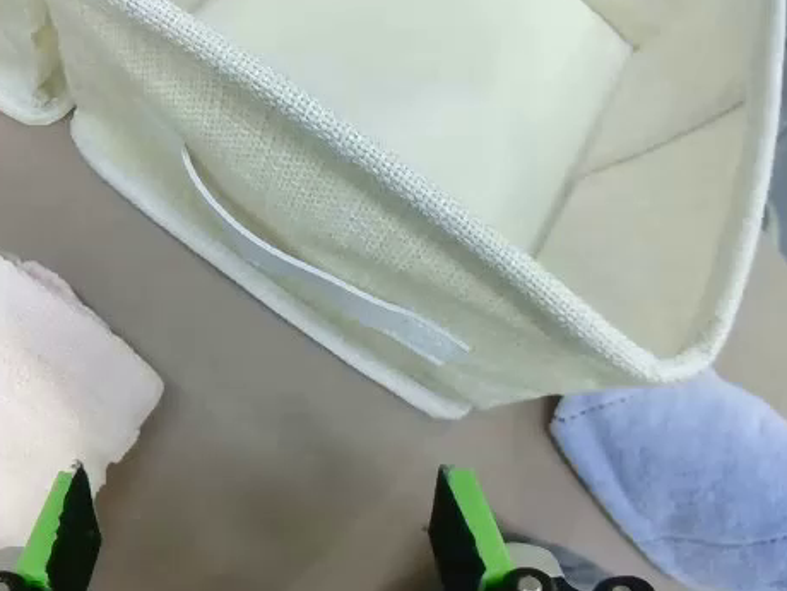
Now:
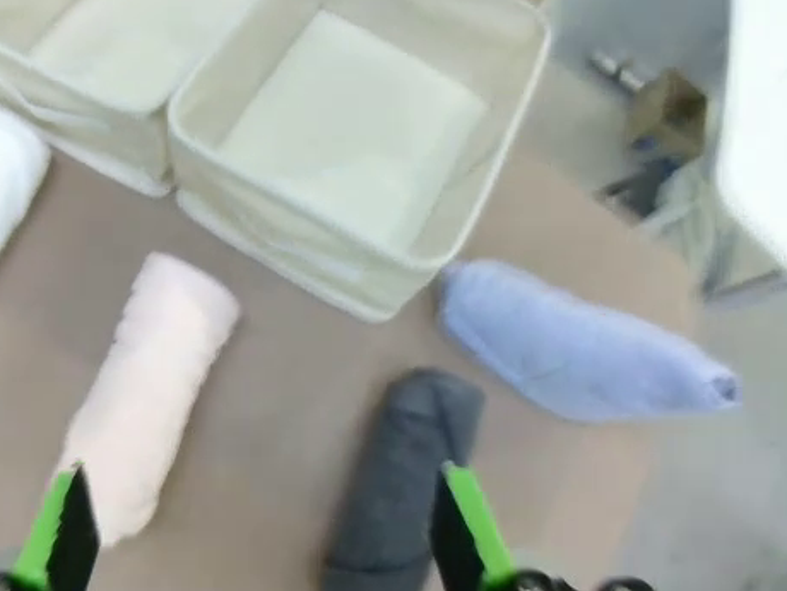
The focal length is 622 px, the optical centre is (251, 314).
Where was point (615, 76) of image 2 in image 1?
hidden
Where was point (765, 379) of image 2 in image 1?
hidden
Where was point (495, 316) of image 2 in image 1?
[667, 430]
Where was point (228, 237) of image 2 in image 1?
[165, 217]
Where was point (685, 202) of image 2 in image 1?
hidden
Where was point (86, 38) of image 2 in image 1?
out of view
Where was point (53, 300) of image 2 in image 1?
out of view
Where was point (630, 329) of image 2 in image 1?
out of view
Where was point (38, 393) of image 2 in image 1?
out of view
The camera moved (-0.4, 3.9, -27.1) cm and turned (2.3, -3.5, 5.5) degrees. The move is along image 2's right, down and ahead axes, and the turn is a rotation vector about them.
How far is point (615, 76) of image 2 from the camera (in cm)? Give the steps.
Match in image 1: hidden, so can't triangulate
Estimated depth ≈ 165.0 cm
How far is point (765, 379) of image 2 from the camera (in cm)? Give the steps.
Match in image 1: hidden, so can't triangulate
Estimated depth ≈ 147.1 cm
